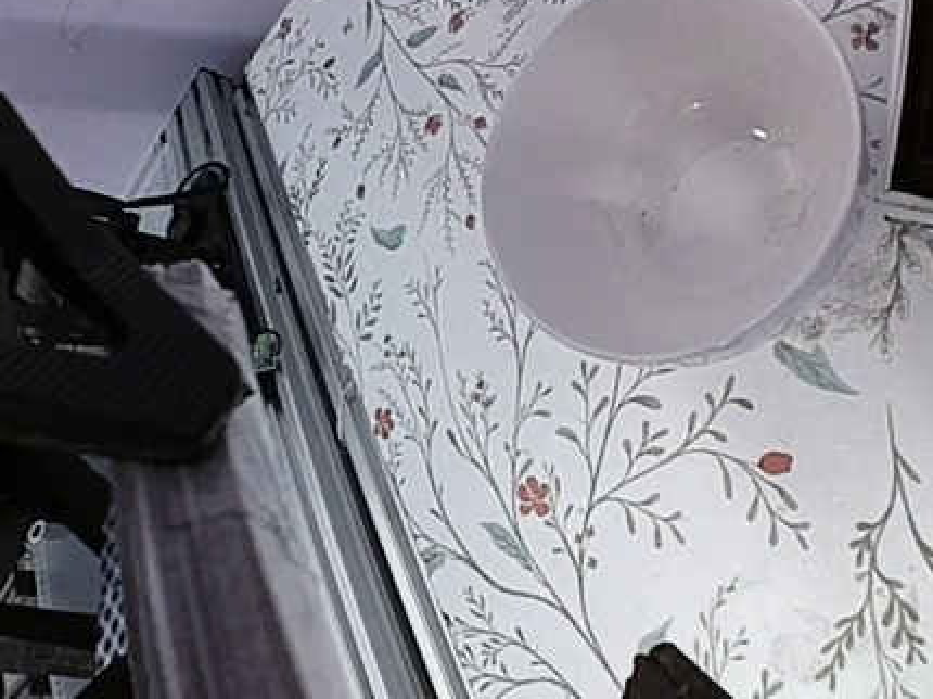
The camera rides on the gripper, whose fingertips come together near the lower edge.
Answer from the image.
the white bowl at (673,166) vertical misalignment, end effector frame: up by 3 centimetres
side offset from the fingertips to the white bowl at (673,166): right by 9 centimetres
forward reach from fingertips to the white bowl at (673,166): 16 centimetres
